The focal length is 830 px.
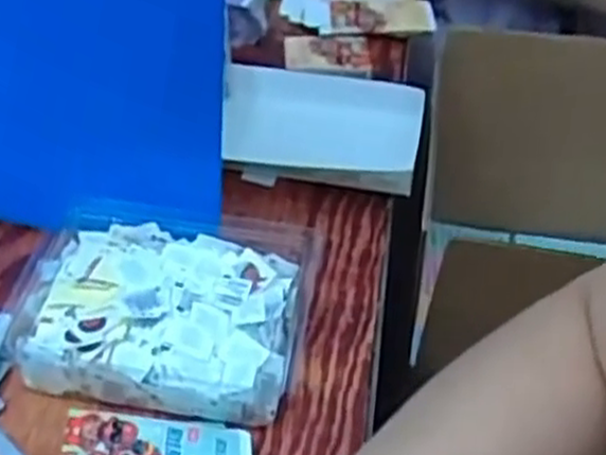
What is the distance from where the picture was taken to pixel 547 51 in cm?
95.2

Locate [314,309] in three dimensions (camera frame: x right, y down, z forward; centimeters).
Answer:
(0.8, 6.5, 67.0)

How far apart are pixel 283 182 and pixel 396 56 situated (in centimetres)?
33.0

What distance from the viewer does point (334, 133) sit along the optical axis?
940 mm

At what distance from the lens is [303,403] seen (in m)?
0.59

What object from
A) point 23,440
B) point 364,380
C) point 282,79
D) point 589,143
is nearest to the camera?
point 23,440

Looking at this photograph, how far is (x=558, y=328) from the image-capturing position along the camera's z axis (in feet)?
1.36

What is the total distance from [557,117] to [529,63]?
0.278ft

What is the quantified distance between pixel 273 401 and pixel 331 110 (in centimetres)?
43.2

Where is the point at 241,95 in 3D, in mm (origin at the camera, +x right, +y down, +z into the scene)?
(-68, -143, 907)

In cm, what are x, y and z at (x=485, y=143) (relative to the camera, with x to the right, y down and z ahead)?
(20.9, -9.6, 98.4)

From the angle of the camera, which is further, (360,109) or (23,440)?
(360,109)

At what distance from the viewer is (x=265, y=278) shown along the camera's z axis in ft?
2.09

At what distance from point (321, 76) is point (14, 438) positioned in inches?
20.90

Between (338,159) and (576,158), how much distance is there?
30.1 centimetres

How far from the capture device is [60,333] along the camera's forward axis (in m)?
0.57

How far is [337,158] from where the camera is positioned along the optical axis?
97.6cm

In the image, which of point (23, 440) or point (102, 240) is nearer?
point (23, 440)

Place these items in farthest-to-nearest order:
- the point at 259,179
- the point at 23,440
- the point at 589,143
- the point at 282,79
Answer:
the point at 589,143, the point at 282,79, the point at 259,179, the point at 23,440

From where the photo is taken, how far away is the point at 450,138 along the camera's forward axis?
960mm

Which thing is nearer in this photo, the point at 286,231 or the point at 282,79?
the point at 286,231

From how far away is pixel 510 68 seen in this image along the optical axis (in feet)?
2.97

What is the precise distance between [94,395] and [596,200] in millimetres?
775
